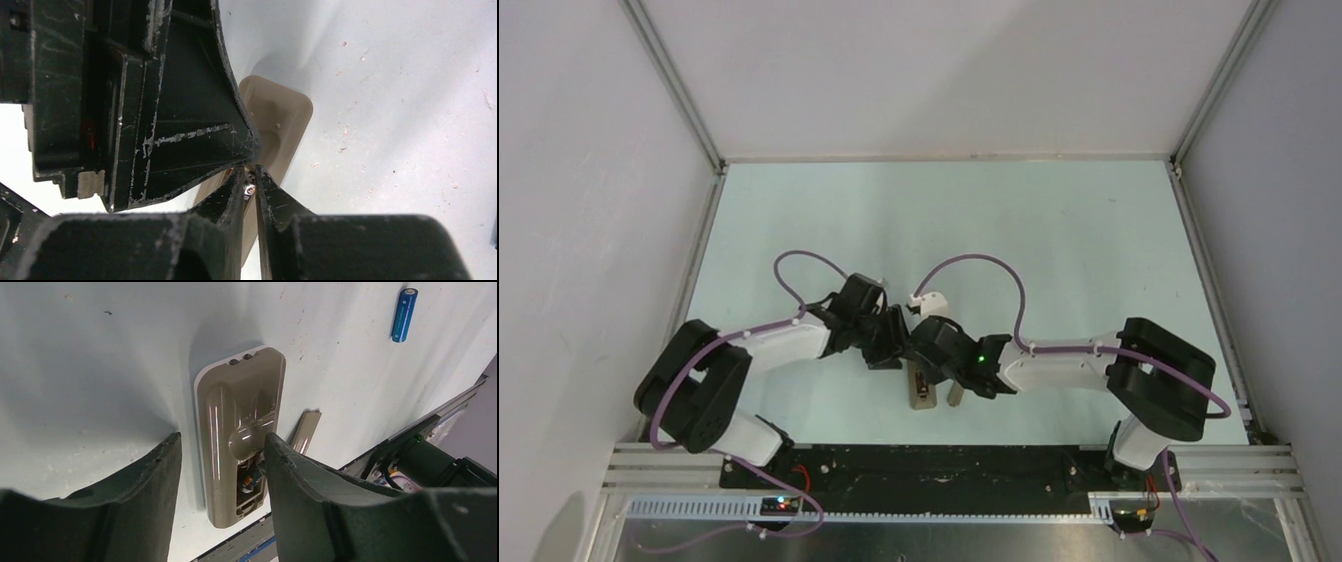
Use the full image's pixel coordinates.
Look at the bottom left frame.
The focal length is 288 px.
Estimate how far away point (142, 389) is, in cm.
12.2
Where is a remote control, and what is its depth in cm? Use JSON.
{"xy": [234, 422], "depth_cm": 14.0}
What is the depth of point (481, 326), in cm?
37.6
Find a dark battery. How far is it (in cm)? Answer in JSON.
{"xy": [249, 478], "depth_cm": 17.7}
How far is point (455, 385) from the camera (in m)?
0.471
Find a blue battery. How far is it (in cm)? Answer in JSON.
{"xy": [403, 314], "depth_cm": 21.3}
